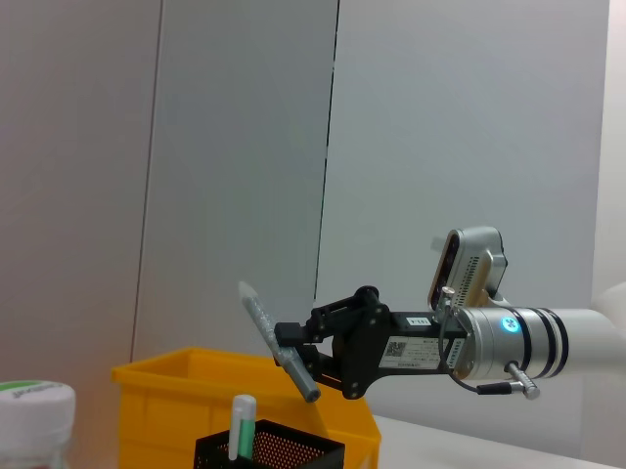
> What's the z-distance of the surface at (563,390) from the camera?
The camera is 32.4 inches from the surface at (563,390).
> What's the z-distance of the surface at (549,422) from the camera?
The camera is 32.6 inches from the surface at (549,422).
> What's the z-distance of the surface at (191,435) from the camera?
The camera is 19.8 inches from the surface at (191,435).
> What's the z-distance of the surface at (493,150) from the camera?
The camera is 34.5 inches from the surface at (493,150).
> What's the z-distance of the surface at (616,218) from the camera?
The camera is 82.7 inches from the surface at (616,218).
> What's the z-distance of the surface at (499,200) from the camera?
The camera is 34.2 inches from the surface at (499,200).
